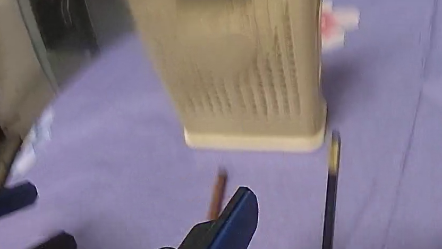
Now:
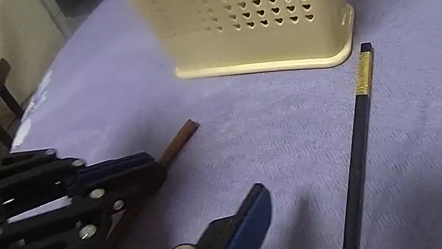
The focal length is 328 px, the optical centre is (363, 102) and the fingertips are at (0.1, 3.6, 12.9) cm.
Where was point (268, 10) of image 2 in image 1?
[270, 106]
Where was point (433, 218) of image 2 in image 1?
out of view
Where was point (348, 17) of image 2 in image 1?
[323, 111]
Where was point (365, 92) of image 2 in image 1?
[334, 173]
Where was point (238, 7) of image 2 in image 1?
[249, 101]
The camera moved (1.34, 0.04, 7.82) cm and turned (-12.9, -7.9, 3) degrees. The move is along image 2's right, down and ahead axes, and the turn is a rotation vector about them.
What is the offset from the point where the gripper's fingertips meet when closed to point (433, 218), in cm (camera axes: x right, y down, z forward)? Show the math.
Same point in image 1: out of view, so can't triangulate
Depth by eye ≈ 13.7 cm
Right of the camera ≈ 3.1 cm
Down from the camera ≈ 5.1 cm
From the fingertips = (right, down, depth) - fingertips = (3.1, 5.1, 13.7) - (0.1, 3.6, 12.9) = (3.0, 1.5, 0.8) cm
If I closed now, would that point be between the fingertips? maybe
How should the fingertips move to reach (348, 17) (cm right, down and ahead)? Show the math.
Same point in image 1: (323, 111)
Lens distortion: too large to triangulate
Depth by eye ≈ 21.2 cm
Right of the camera ≈ -1.0 cm
Down from the camera ≈ -5.7 cm
From the fingertips = (right, down, depth) - fingertips = (-1.0, -5.7, 21.2) - (0.1, 3.6, 12.9) = (-1.1, -9.3, 8.3) cm
If I closed now, would that point be between the fingertips? no
